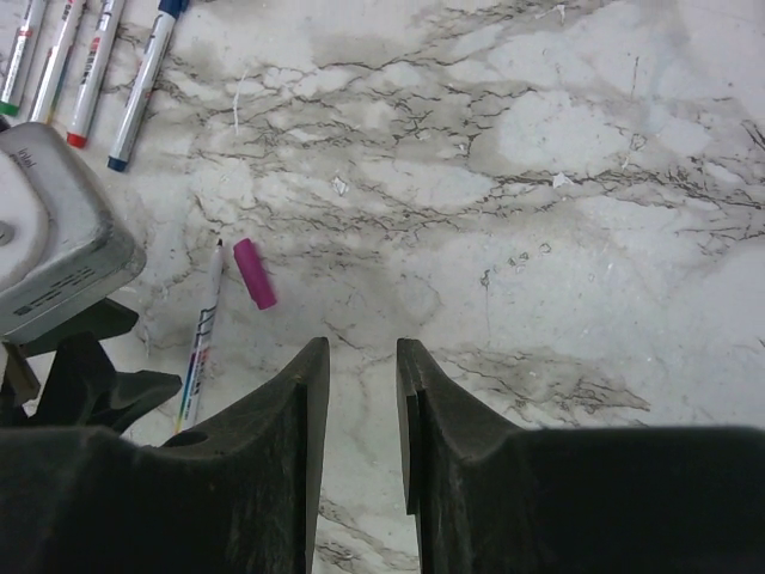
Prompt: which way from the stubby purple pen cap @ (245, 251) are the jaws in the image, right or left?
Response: right

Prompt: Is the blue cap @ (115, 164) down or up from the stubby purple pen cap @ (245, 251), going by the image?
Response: up

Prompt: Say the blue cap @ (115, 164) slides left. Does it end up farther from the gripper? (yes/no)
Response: yes

